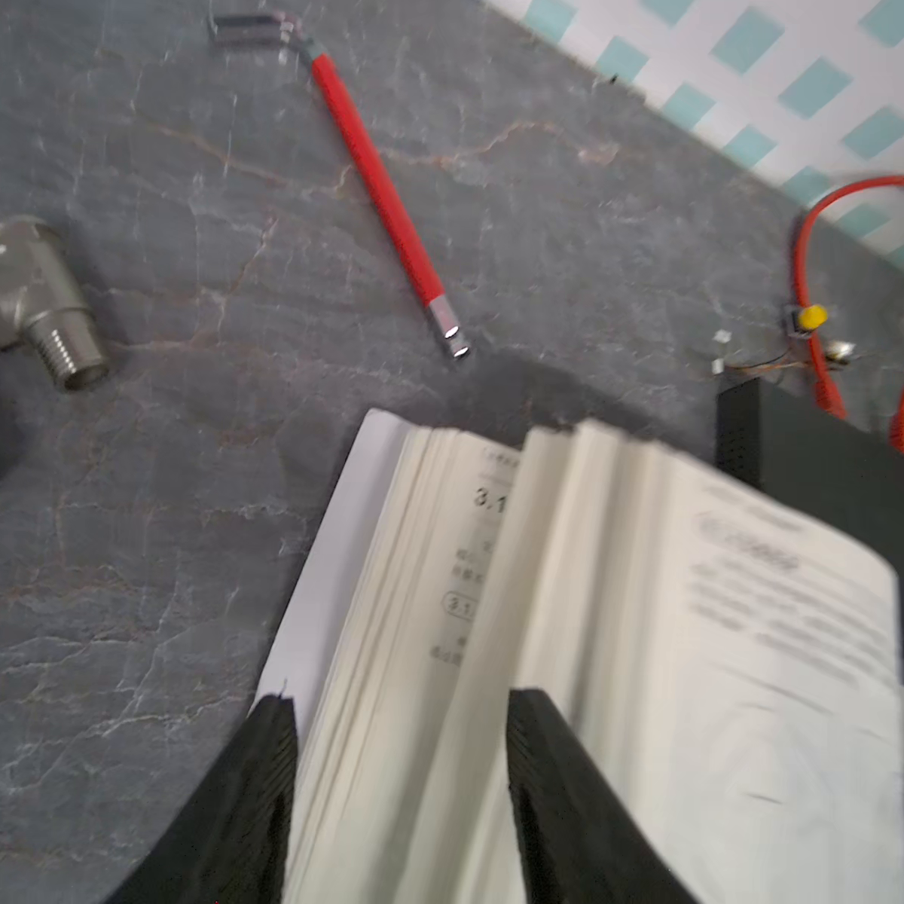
Stretching a string straight from the camera to each, which of the red-handled hex key at pixel column 254, row 29 or the book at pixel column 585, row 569 needs more string?
Answer:
the red-handled hex key
Would the yellow button at pixel column 811, row 318 need a longer hook than the book to pull it in to the camera?
Answer:
yes
Suppose the yellow button at pixel column 811, row 318 is dragged straight away from the book. Which way does it move in the camera's view, left or right?
Answer:
right
When laying out callouts, which side of the yellow button at pixel column 811, row 318, left or right, is farther from the gripper?
Answer:
right
A horizontal line sweeps up the photo from the bottom edge. Which of the yellow button at pixel column 811, row 318 or the book does it touch first?
Answer:
the book
If the red-handled hex key at pixel column 254, row 29 were slid sideways to the farther side edge of the photo, which edge would it reach, right or left?
Answer:
right
